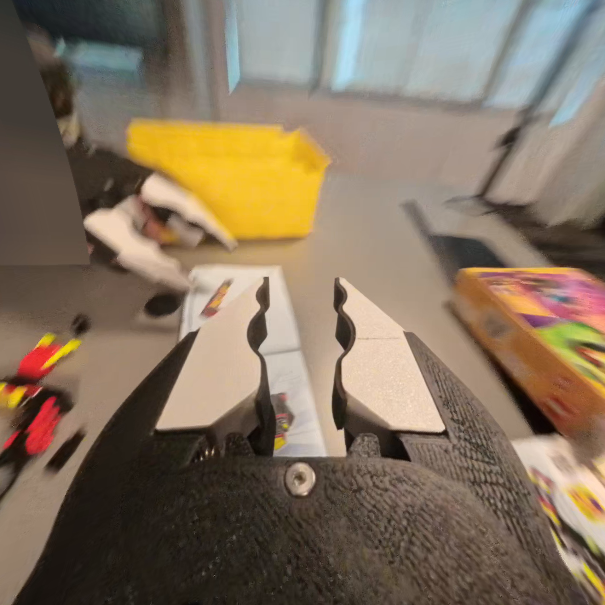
the surface at (262, 69) to the surface at (497, 273) straight line (cm) = 280.3
closer to viewer the surface at (591, 470) vs the surface at (262, 69) = surface at (591, 470)
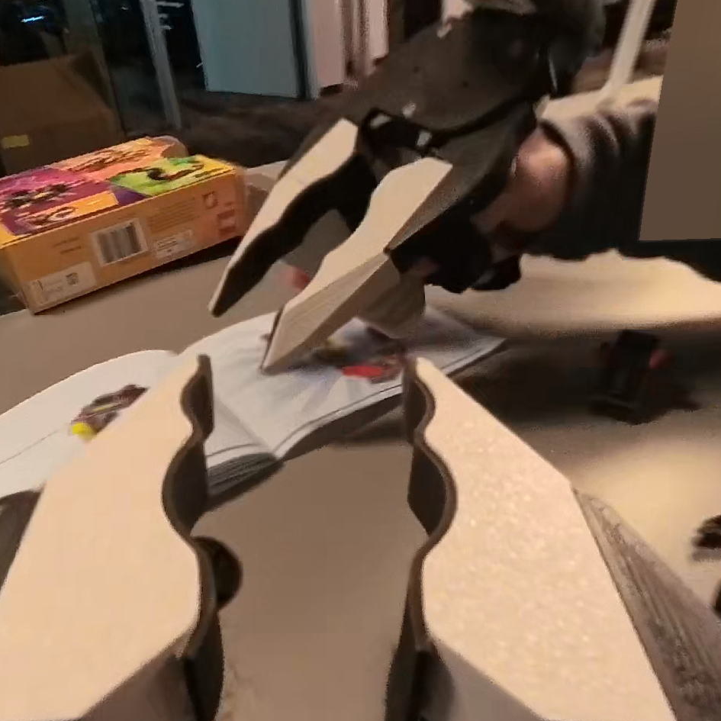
the surface at (432, 720) to the surface at (338, 638) straight line (cm) = 11.6
closer to viewer the surface at (495, 177) vs the surface at (432, 720) = surface at (432, 720)
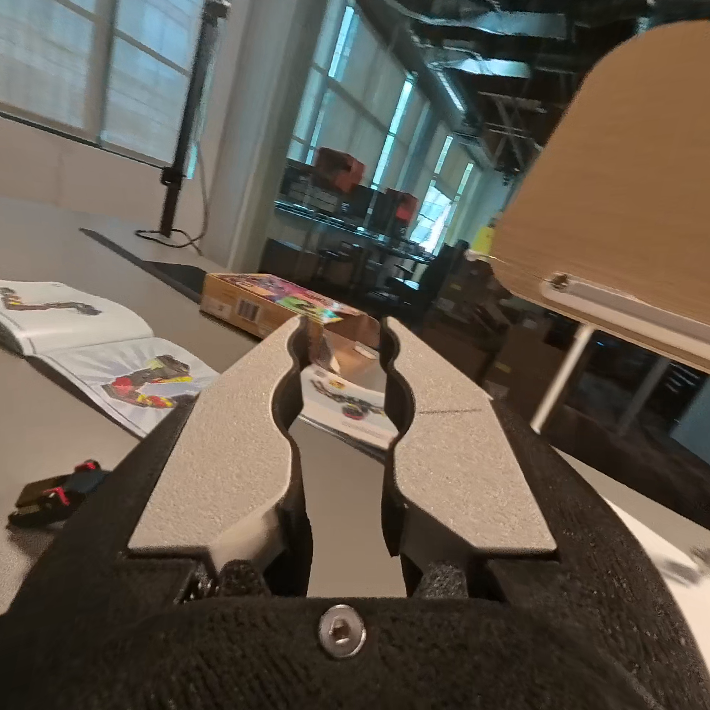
the surface at (539, 641) to the surface at (290, 255) straight line (cm) = 396.9
closer to viewer the surface at (612, 449) vs the surface at (78, 123) = surface at (78, 123)
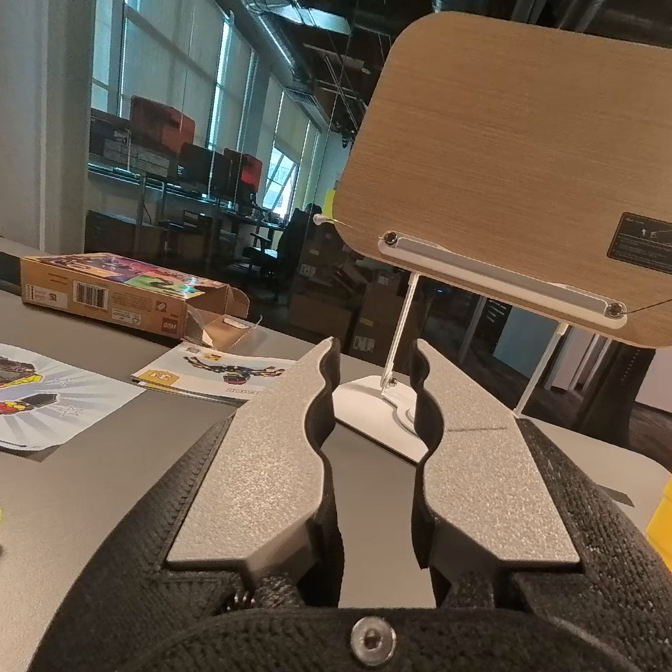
the surface at (377, 27) to the surface at (661, 172) straight line (cm) = 452.9
closer to viewer the surface at (102, 136) vs the surface at (404, 661) = surface at (404, 661)
